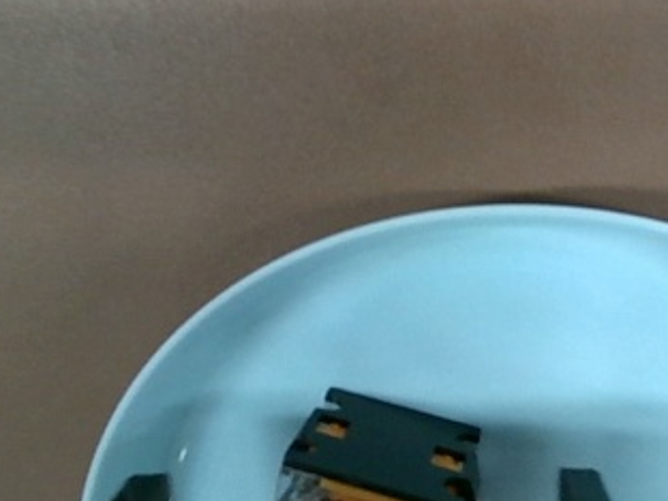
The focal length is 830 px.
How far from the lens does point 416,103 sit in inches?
5.83

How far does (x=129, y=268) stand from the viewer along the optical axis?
0.573 feet

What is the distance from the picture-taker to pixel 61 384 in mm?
189

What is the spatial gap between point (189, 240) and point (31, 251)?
36 mm

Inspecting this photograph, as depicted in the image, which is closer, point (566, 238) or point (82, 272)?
point (566, 238)

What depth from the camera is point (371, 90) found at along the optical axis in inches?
5.88

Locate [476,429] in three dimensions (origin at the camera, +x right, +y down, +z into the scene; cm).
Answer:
(2.8, 3.5, 16.3)

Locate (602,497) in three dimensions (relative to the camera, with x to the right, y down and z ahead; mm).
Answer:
(46, 43, 142)

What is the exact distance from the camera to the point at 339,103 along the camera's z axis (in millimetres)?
152

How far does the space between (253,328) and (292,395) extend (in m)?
0.018

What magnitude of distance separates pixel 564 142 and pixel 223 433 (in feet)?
0.300

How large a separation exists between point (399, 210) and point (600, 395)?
2.03 inches

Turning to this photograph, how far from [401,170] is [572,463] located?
6.6 centimetres

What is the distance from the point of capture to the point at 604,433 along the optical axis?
0.515ft

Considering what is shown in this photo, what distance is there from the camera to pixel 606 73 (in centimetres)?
13.8

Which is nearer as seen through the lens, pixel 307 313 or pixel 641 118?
pixel 641 118

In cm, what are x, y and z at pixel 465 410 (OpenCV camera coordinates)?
(2.6, 3.1, 16.3)

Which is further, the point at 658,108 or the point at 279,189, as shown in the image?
the point at 279,189

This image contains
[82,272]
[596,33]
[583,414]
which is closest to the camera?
[596,33]

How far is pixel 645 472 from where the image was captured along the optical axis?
0.158 metres

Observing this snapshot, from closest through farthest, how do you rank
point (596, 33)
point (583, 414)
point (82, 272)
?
point (596, 33), point (583, 414), point (82, 272)

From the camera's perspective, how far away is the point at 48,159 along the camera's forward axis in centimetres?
17.1
